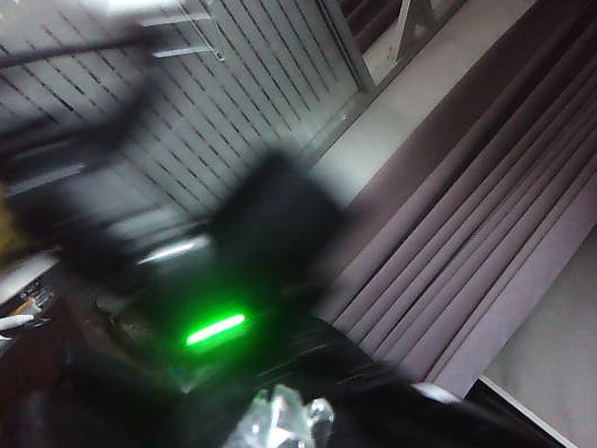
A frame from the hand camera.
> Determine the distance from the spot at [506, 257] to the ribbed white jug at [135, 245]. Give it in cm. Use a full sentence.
I can't tell, because I don't see any ribbed white jug.
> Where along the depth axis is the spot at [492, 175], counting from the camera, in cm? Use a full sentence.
The spot at [492, 175] appears at a camera distance of 145 cm.
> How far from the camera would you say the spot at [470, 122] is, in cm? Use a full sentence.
The distance from the camera to the spot at [470, 122] comes out to 156 cm.
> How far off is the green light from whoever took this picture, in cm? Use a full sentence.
The green light lies at roughly 21 cm from the camera.
